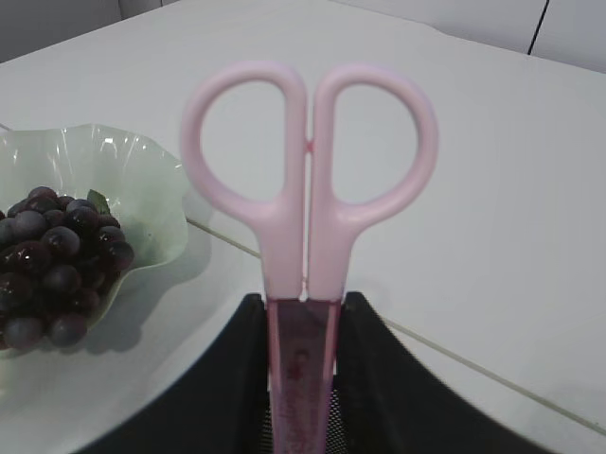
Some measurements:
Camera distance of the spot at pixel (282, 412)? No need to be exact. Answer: 122 mm
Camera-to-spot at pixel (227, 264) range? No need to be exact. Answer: 369 mm
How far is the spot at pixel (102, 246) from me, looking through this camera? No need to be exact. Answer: 283 mm
